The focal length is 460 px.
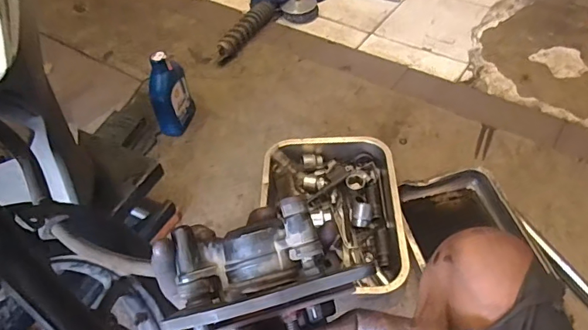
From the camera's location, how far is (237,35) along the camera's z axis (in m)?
1.38

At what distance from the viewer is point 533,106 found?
1170 millimetres

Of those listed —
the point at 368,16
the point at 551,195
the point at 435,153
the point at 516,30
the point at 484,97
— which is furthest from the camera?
the point at 368,16

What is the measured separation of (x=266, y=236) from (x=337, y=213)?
73.0 cm

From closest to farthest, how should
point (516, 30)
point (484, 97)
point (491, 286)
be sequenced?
point (491, 286) < point (484, 97) < point (516, 30)

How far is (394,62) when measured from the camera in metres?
1.33

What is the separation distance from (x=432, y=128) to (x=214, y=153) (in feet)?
1.76

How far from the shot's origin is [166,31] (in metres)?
1.54

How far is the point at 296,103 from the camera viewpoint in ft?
4.02

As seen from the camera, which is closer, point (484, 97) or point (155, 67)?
point (155, 67)

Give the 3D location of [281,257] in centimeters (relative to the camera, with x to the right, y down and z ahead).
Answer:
(-0.7, 5.0, 25.1)

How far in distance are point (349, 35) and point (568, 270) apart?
3.062ft

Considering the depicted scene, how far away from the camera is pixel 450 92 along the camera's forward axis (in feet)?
4.05

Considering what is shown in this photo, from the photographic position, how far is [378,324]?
0.871 ft

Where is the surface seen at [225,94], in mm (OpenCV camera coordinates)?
(-193, -198, 1285)

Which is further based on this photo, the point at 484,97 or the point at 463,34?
the point at 463,34

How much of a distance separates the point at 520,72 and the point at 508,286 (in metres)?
1.01

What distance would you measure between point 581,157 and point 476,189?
0.969ft

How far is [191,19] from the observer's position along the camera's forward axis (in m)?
1.59

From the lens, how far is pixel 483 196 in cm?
95.3

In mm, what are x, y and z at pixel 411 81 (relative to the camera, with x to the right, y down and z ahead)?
(327, -232, 1276)

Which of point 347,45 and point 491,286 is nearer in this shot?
point 491,286

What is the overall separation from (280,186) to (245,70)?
48.5cm
